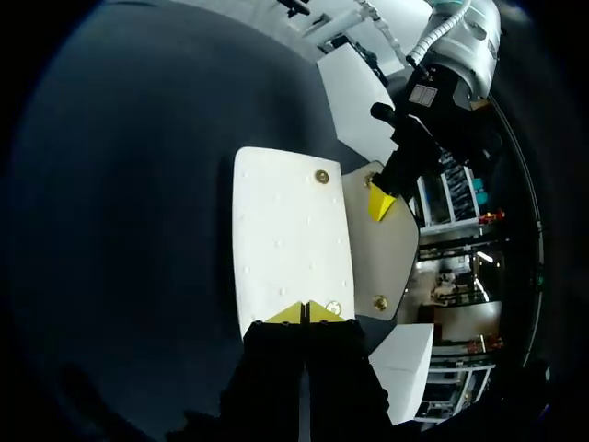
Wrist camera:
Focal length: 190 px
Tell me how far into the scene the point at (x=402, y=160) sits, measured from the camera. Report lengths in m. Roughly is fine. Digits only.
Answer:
0.17
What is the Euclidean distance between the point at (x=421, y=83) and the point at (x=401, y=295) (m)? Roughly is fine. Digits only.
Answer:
0.22
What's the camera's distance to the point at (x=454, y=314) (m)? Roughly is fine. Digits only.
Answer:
2.34
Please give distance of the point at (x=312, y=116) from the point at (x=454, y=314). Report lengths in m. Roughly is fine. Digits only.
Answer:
3.59
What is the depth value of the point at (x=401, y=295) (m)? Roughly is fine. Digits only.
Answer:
0.19
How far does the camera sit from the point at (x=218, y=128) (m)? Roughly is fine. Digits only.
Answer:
0.22
